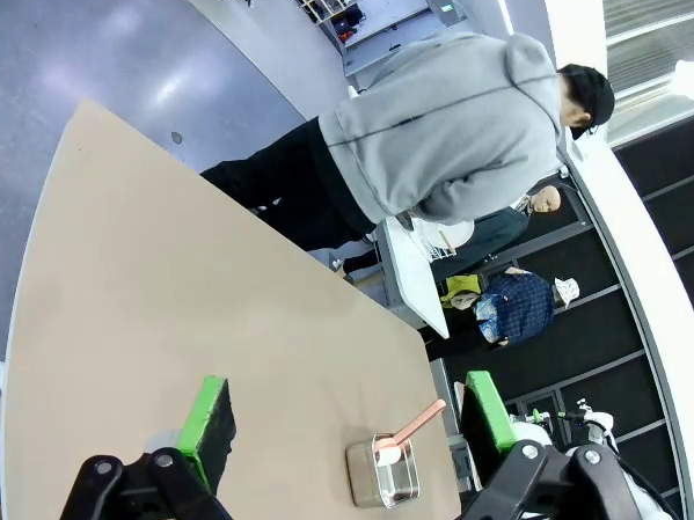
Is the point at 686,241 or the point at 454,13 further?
the point at 454,13

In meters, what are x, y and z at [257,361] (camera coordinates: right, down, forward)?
(-0.117, 0.134, 0.535)

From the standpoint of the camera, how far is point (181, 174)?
0.527 metres

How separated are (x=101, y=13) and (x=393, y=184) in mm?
1721

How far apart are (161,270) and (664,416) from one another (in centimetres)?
446.8

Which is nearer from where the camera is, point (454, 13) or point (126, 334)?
point (126, 334)

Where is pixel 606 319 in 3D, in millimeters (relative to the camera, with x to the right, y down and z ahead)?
(2683, 597, 3747)

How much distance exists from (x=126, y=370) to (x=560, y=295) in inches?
131.61

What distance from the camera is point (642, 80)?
10.988ft

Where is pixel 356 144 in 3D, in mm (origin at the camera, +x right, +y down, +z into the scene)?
(25, -302, 1070)

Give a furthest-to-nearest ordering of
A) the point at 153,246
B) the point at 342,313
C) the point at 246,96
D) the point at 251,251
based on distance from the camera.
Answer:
the point at 246,96 > the point at 342,313 > the point at 251,251 > the point at 153,246

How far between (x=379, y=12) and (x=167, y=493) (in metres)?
5.872

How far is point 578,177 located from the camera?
4.155 m

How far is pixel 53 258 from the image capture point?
0.311m

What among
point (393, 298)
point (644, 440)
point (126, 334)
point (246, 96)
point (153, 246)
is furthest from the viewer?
point (644, 440)

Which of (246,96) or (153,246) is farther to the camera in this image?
(246,96)

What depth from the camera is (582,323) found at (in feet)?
12.794

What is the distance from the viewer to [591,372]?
3686mm

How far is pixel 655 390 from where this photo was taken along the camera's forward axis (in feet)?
10.499

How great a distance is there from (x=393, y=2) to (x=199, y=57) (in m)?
3.593

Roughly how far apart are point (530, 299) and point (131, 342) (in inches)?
122.17

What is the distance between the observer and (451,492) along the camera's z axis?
103.8 centimetres

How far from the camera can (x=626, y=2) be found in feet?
8.351
